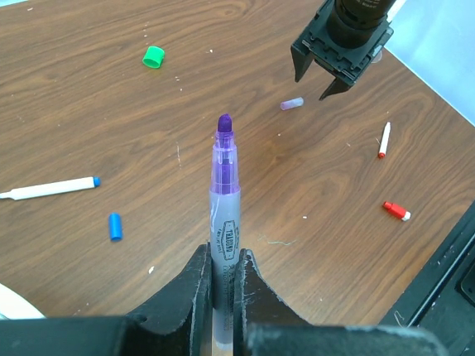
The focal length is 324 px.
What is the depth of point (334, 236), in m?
0.45
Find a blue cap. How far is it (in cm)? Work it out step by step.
Pixel: (115, 226)
Endpoints: (114, 213), (116, 241)
Size in pixels = √((116 - 114)² + (241 - 213)²) = 28 px
Physical size ≈ 3.3 cm
Depth = focal length · physical size / size in pixels = 324 · 3.3 / 28 = 38.2 cm
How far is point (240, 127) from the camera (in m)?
0.49
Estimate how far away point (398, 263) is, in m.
0.45
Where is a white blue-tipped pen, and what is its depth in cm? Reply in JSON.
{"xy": [47, 188], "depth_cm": 37.6}
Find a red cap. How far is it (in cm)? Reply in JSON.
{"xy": [396, 211], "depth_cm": 47.7}
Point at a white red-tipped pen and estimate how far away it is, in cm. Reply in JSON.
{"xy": [383, 139], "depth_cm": 54.5}
